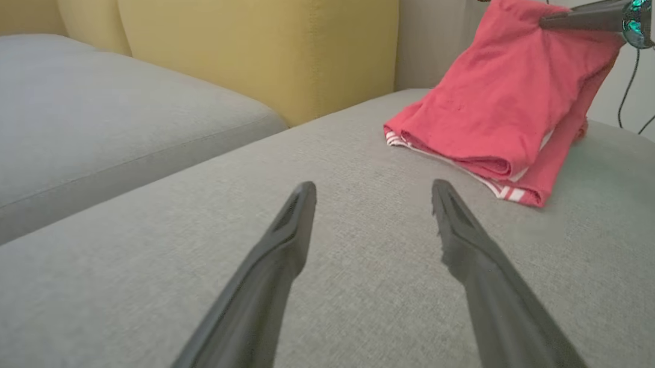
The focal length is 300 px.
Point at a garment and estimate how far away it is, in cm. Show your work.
Location: (504, 109)
Edge pixels: (465, 169), (545, 3)
Apparent span = √((545 - 465)² + (169 - 3)²) = 184 px
Physical span ≈ 19.2 cm
Depth = focal length · physical span / apparent span = 300 · 19.2 / 184 = 31.3 cm
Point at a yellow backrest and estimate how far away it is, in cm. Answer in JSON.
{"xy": [258, 26], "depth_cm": 60.8}
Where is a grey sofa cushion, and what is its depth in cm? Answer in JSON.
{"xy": [348, 296], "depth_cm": 16.5}
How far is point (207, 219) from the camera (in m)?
0.221
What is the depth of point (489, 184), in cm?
27.2
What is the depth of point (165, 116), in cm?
47.5
